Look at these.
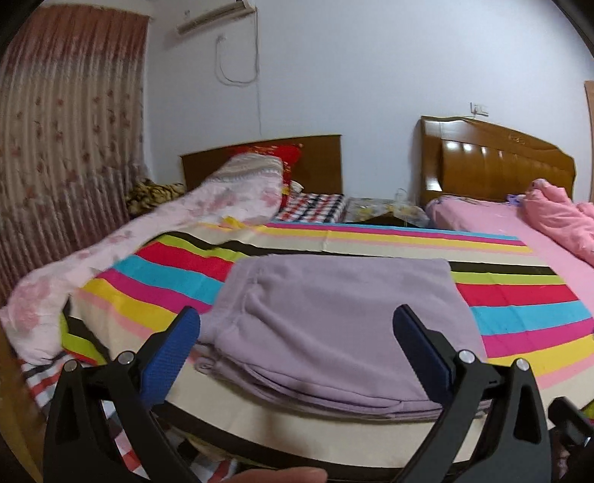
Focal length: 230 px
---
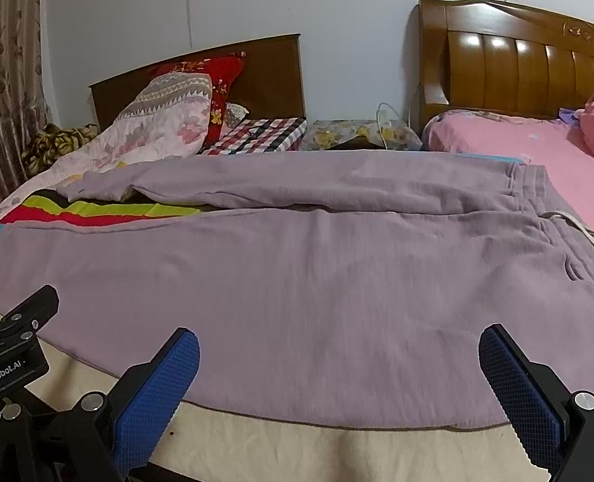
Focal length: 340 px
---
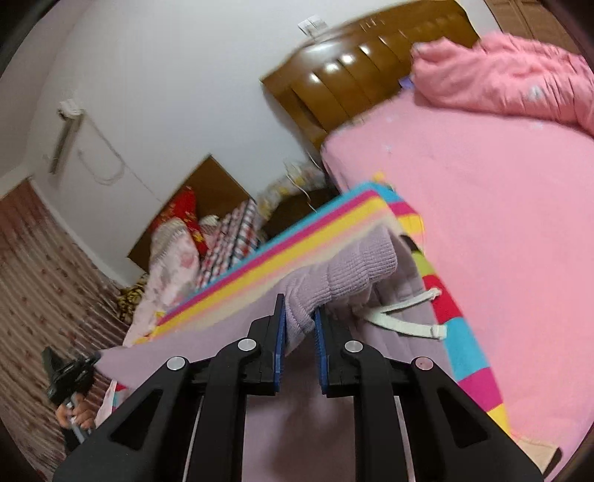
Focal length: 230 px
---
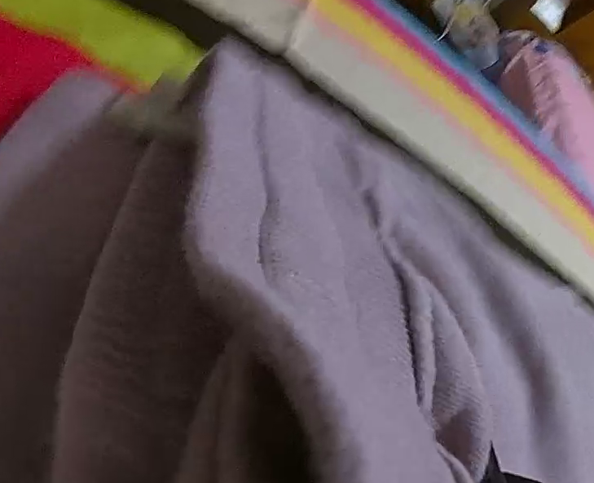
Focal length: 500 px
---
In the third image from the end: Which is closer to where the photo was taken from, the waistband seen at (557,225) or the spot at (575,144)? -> the waistband seen at (557,225)
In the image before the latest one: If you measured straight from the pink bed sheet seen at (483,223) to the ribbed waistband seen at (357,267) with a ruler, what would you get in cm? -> 32 centimetres
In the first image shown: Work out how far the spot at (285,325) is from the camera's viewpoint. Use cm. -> 22 centimetres
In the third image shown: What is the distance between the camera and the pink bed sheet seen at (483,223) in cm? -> 28 centimetres
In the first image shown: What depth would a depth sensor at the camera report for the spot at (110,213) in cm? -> 154 centimetres
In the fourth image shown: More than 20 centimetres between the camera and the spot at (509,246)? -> yes
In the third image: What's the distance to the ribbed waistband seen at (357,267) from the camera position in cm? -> 12 centimetres
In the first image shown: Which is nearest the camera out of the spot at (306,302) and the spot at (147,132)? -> the spot at (306,302)
